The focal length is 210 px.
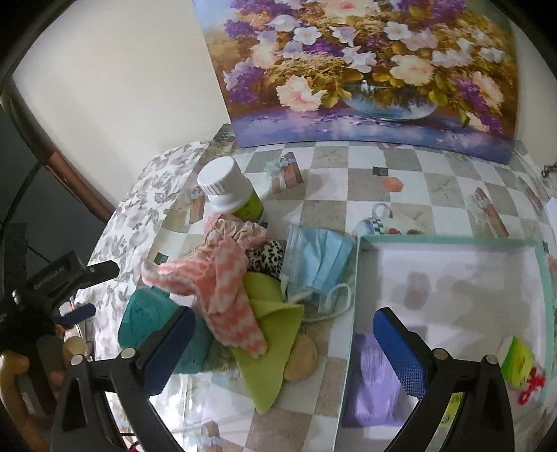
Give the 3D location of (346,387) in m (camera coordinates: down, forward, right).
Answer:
(0.122, 0.148, 0.055)

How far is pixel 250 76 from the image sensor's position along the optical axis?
0.29 meters

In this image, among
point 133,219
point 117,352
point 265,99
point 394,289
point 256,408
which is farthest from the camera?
point 133,219

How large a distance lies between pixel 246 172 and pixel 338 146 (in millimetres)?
173

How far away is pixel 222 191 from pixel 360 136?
10.55 inches

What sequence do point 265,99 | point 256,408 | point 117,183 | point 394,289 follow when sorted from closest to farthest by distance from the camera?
point 256,408 → point 394,289 → point 265,99 → point 117,183

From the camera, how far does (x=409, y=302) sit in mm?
190

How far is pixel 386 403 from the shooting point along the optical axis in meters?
0.13

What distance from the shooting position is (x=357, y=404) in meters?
0.14

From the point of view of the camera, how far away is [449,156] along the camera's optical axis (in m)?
0.27

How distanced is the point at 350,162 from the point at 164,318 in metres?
0.33

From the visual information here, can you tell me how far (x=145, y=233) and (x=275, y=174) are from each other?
0.943 feet

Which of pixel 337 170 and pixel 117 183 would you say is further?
pixel 117 183

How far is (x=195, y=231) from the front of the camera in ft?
1.08

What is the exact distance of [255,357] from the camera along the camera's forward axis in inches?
7.79

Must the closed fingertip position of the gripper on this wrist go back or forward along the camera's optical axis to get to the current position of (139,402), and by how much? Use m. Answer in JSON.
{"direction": "back", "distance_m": 0.089}

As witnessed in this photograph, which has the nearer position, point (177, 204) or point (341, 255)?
point (341, 255)

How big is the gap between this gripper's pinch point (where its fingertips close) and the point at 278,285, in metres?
0.09

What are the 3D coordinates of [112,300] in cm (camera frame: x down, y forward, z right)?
(10.9, 31.0, -33.0)

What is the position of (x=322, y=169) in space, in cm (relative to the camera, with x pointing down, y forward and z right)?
(-11.9, 32.0, 6.5)

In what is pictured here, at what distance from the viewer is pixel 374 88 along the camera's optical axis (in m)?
0.26

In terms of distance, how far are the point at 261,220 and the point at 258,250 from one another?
70mm

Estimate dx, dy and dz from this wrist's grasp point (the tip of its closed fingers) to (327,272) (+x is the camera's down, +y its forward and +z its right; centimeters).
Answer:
(-0.9, 8.5, 4.5)

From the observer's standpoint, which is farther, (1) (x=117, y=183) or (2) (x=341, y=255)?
(1) (x=117, y=183)

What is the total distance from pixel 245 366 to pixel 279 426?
78 mm

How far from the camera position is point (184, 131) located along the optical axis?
1.663 feet

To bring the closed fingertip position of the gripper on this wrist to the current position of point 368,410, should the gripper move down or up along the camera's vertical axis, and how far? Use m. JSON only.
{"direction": "down", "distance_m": 0.107}
